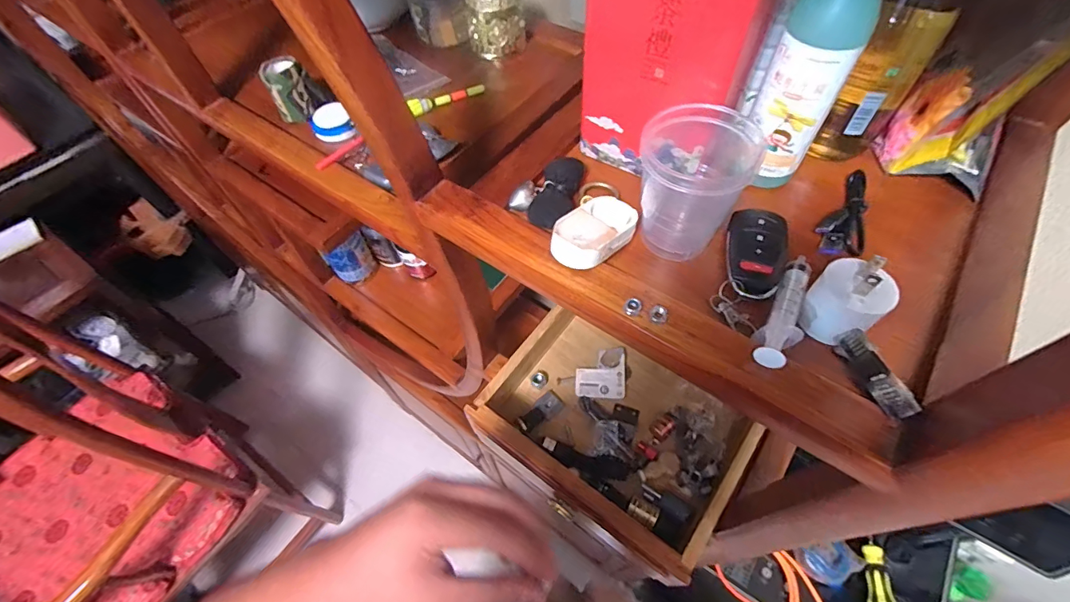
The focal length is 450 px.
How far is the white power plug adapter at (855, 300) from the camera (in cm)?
23.5
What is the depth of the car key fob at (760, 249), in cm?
27.5
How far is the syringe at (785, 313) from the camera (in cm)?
24.9
